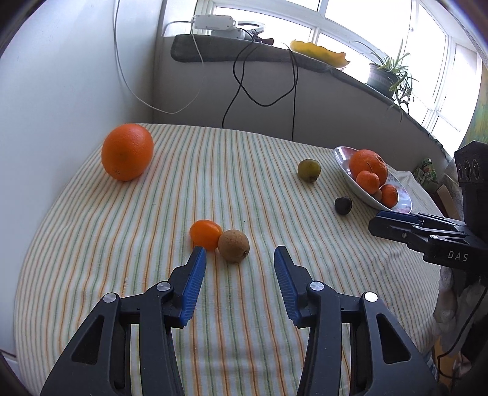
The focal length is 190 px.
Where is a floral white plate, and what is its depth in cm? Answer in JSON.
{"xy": [343, 153], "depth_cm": 30.3}
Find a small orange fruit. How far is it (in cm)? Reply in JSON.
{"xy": [127, 147], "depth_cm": 16.5}
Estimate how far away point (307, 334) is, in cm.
11.0
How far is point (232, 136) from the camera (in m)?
0.306
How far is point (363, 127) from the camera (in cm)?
51.4
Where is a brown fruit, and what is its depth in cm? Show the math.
Pixel: (232, 242)
Endpoints: (233, 229), (233, 262)
Span in the image = 262 - 229 = 33 px
Actual span: about 2.6 cm
Distance from the camera = focal length * actual span / span in the image = 190 * 2.6 / 33 = 15.0 cm
